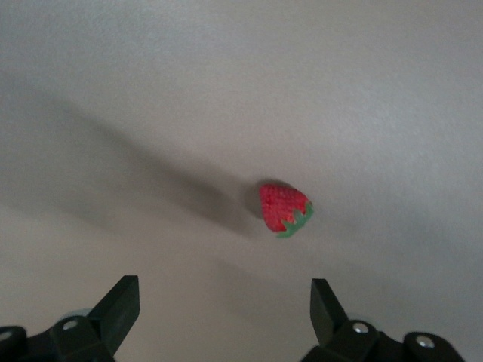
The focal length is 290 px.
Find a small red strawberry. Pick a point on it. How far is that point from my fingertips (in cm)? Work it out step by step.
Where the fingertips would meet: at (225, 294), depth ≈ 16.4 cm
Small red strawberry: at (287, 209), depth ≈ 18.6 cm
Forward = object depth - fingertip depth = 18.6 - 16.4 = 2.2 cm
Right of the fingertips ≈ 3.8 cm
Down from the fingertips ≈ -4.6 cm
Straight-line distance = √(forward² + right² + down²) = √(2.2² + 3.8² + (-4.6)²) = 6.4 cm
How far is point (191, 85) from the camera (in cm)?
17.8
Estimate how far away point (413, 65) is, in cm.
17.3
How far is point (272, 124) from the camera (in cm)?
18.5
